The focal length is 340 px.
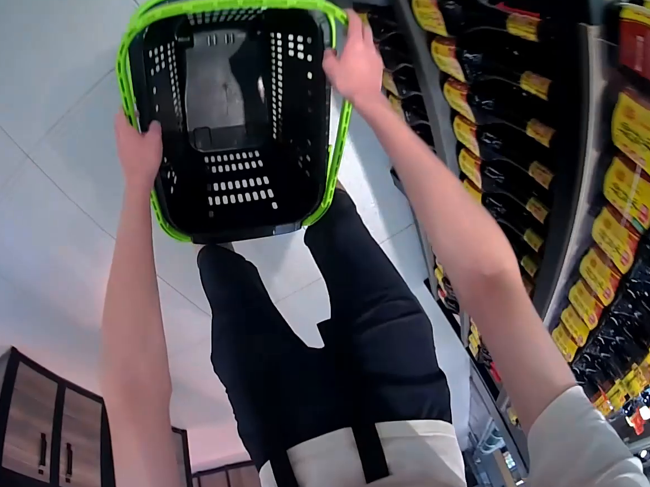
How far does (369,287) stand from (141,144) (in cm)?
41.7

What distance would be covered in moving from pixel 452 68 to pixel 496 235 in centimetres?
37.3

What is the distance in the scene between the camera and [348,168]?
128.6cm

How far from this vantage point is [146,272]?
33.4 cm

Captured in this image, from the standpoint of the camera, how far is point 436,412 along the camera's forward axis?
459 millimetres

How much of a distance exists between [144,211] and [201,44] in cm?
68.9

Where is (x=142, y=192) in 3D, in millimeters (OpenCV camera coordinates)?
(-218, -61, 364)

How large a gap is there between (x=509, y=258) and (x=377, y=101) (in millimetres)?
228

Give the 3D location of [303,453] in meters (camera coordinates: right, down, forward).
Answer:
(-0.020, 0.301, 0.423)

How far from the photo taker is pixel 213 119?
35.86 inches

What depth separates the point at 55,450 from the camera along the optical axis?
1203mm

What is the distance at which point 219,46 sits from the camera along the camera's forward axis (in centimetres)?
81.8

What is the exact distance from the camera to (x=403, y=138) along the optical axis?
0.363 meters

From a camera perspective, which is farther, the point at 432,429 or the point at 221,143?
the point at 221,143

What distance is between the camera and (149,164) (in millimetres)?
385

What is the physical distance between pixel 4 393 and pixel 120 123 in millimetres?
1799

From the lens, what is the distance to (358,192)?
4.441 feet

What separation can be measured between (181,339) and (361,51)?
218.3 centimetres

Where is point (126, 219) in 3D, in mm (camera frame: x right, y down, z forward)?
(-224, -27, 340)
